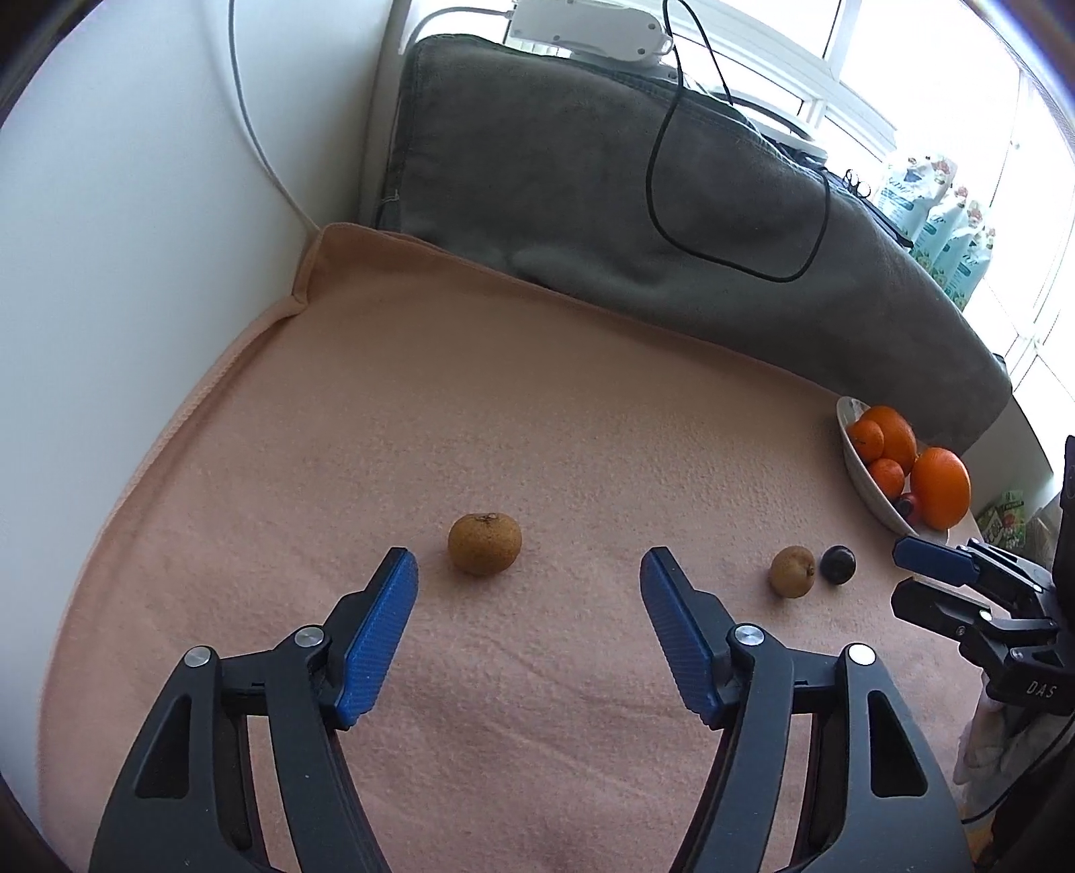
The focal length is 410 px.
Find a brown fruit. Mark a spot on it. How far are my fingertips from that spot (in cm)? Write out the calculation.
Where the fingertips would meet: pixel (529, 554), depth ≈ 13.1 cm
Brown fruit: pixel (487, 540), depth ≈ 14.7 cm
Ahead = object depth − fingertip depth = 14.7 − 13.1 = 1.6 cm
Right of the fingertips ≈ -1.5 cm
Down from the fingertips ≈ -0.1 cm
Straight-line distance = √(ahead² + right² + down²) = √(1.6² + (-1.5)² + (-0.1)²) = 2.2 cm
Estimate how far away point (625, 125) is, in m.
0.216
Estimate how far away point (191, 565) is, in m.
0.117
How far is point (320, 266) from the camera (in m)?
0.241
